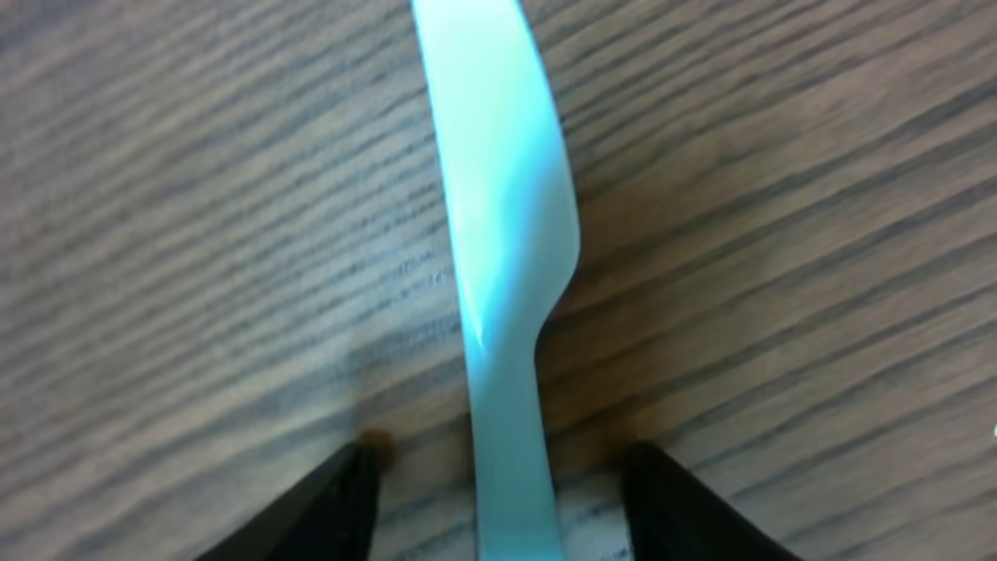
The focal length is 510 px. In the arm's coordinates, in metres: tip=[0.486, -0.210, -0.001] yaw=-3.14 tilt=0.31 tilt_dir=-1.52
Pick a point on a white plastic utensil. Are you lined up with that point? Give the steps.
White plastic utensil: pixel (503, 158)
Going straight down, the gripper lands at: (493, 462)
Offset right in the picture ~ 0.001 m
Offset up in the picture ~ 0.056 m
Picture right, in the arm's axes = (cos(yaw), sin(yaw)) = (cos(-3.14), sin(-3.14)) = (-1.000, -0.002)
Picture up, in the arm's axes = (-sin(yaw), cos(yaw)) = (0.002, -1.000)
Move = offset right * picture right + offset up * picture up = 0.001 * (-1.000, -0.002) + 0.056 * (0.002, -1.000) = (-0.001, -0.056) m
New position = tip + move = (0.486, -0.210) + (-0.001, -0.056) = (0.485, -0.266) m
Distance to move = sqrt((-0.001)**2 + (-0.056)**2) = 0.056 m
Lined up (within 0.02 m)? 0.056 >= 0.02, so no
